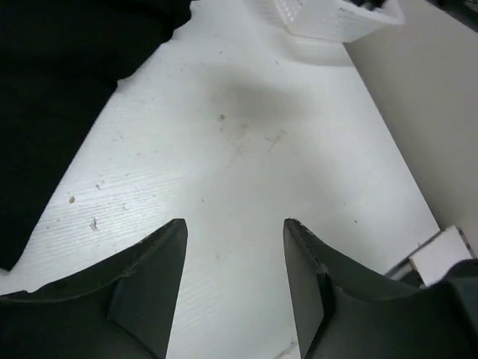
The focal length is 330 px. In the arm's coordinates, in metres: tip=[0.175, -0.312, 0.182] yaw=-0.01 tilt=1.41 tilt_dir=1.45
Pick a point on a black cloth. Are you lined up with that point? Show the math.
Black cloth: at (60, 42)
Where the gripper would land if it went straight down: (126, 288)
Gap right in the picture ≈ -0.105 m
Gap up in the picture ≈ 0.224 m
Picture right, in the arm's axes = (cos(yaw), sin(yaw)) = (cos(-0.01), sin(-0.01)) = (1.000, -0.010)
Picture up, in the arm's axes = (-sin(yaw), cos(yaw)) = (0.010, 1.000)
Move = gap right × picture right + gap up × picture up = -0.105 × (1.000, -0.010) + 0.224 × (0.010, 1.000) = (-0.103, 0.225) m
New position = tip + move = (0.175, -0.312) + (-0.103, 0.225) = (0.072, -0.087) m
Length of the move = √((-0.103)² + 0.225²) = 0.247 m
Lined up (within 0.02 m)? 0.247 ≥ 0.02, so no
